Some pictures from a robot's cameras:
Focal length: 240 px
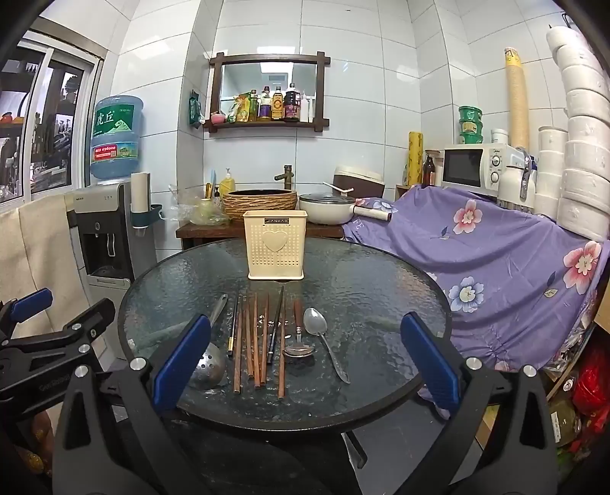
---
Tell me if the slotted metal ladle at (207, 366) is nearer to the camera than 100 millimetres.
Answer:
No.
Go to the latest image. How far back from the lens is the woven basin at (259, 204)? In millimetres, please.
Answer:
The woven basin at (259, 204) sits about 1043 millimetres away.
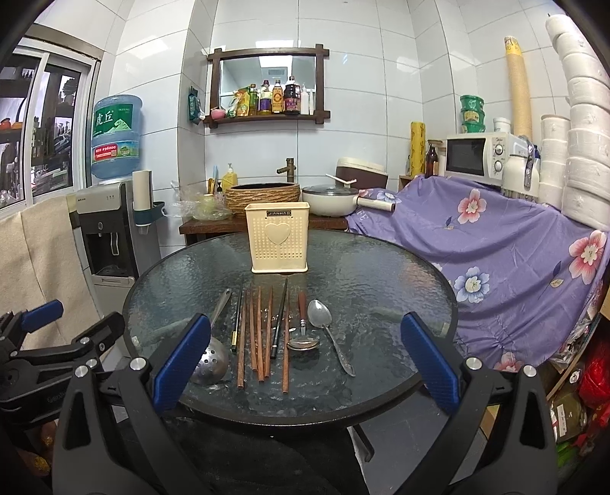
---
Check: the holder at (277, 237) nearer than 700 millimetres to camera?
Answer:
Yes.
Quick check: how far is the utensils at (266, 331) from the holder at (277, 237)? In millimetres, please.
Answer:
Approximately 238 millimetres.
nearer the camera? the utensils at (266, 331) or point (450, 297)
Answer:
The utensils at (266, 331).
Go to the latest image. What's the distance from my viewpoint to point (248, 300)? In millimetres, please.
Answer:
About 445 millimetres from the camera.
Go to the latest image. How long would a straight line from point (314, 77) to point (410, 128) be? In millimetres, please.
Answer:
They're about 744 millimetres apart.
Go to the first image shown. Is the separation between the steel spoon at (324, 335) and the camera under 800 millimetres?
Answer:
Yes.
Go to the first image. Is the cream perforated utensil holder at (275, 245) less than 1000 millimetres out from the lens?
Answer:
Yes.
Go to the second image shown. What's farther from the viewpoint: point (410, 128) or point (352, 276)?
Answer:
Point (410, 128), it's more distant.
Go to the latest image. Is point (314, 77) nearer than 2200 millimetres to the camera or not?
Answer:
Yes.
